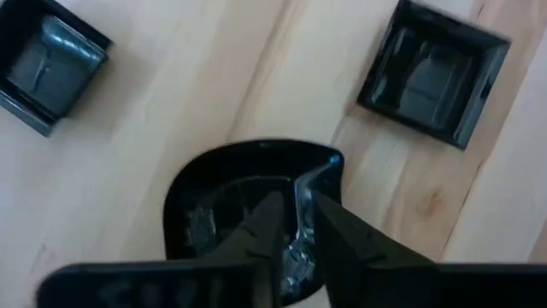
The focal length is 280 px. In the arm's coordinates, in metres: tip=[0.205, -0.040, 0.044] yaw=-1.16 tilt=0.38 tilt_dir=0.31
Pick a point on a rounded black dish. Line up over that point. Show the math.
Rounded black dish: pixel (231, 201)
Going straight down, the gripper lands at: (294, 197)
Error right in the picture ~ -0.032 m
Error up in the picture ~ -0.003 m
Picture right, in the arm's axes = (cos(yaw), sin(yaw)) = (cos(-1.16), sin(-1.16)) = (0.399, -0.917)
Picture up, in the arm's axes = (-sin(yaw), cos(yaw)) = (0.917, 0.399)
Move = error right * picture right + error up * picture up = -0.032 * (0.399, -0.917) + (-0.003) * (0.917, 0.399) = (-0.016, 0.028) m
New position = tip + move = (0.205, -0.040) + (-0.016, 0.028) = (0.189, -0.012) m
Length of the move = sqrt((-0.016)**2 + 0.028**2) = 0.032 m
Lined up before moving (within 0.02 m)? 0.032 >= 0.02, so no
